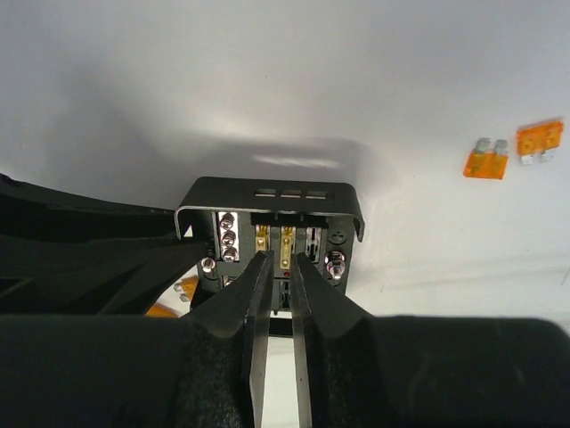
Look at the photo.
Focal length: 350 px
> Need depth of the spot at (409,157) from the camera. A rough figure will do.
17 cm
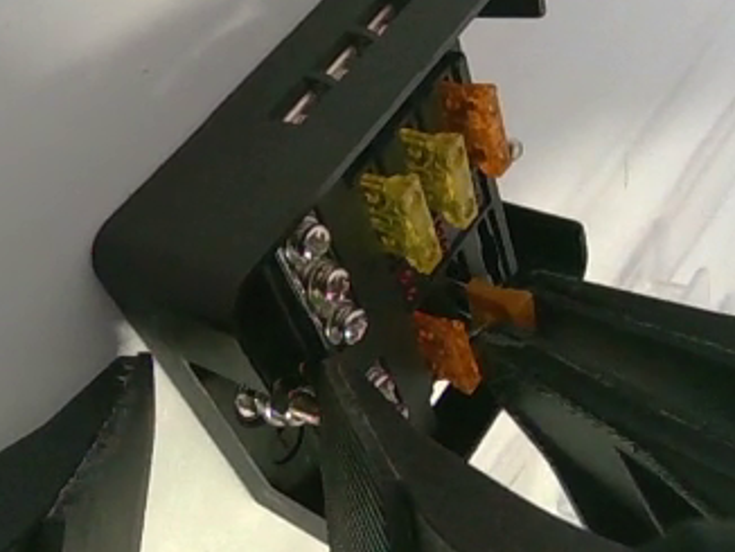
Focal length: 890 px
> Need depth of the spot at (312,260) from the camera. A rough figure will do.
13 cm
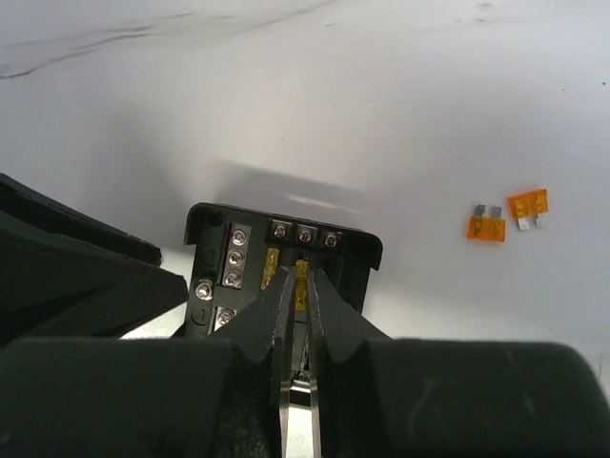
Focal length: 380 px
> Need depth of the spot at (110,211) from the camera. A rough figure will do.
20 cm
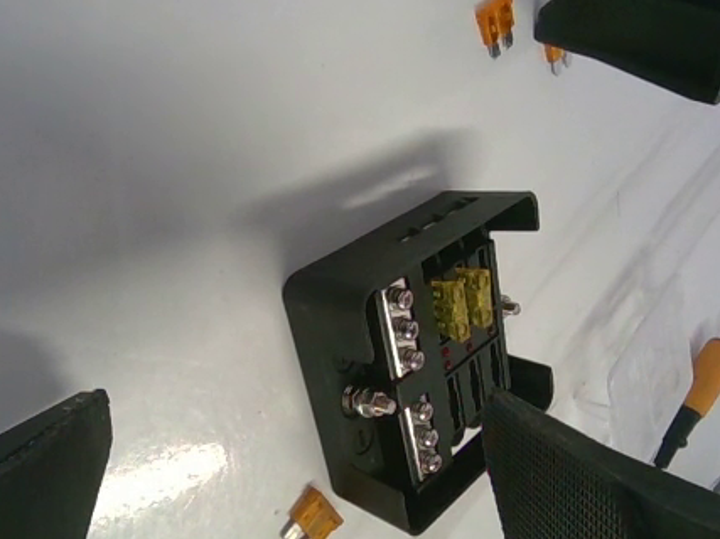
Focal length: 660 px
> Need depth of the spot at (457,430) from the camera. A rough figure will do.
23 cm
